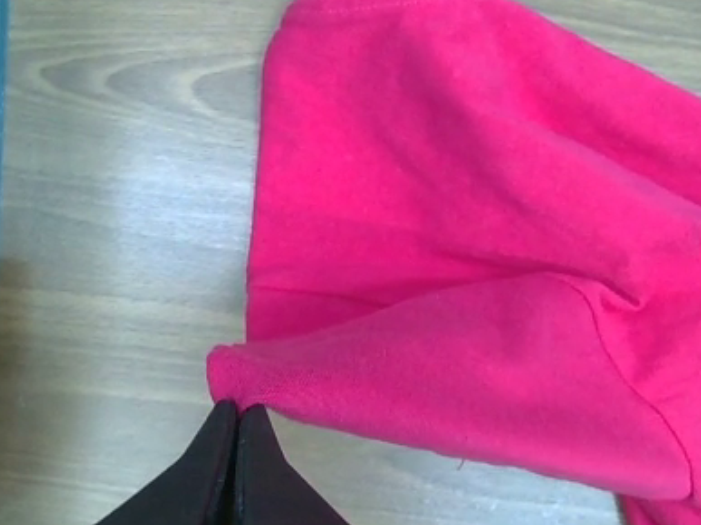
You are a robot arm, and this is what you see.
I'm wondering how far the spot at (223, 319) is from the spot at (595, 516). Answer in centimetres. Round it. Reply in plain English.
I get 18 cm.
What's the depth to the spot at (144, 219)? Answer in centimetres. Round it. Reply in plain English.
The camera is 29 cm from the spot at (144, 219).
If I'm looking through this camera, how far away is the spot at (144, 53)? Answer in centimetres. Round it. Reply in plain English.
I'd say 29 cm.
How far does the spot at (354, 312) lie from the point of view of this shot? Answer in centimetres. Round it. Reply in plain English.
Approximately 29 cm.
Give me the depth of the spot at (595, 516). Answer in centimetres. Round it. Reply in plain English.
Its depth is about 31 cm.
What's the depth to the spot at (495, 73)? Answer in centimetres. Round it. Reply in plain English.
Somewhere near 28 cm.
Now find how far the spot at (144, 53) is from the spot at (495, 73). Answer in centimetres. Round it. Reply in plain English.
Somewhere around 14 cm.
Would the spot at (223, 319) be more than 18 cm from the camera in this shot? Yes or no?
Yes
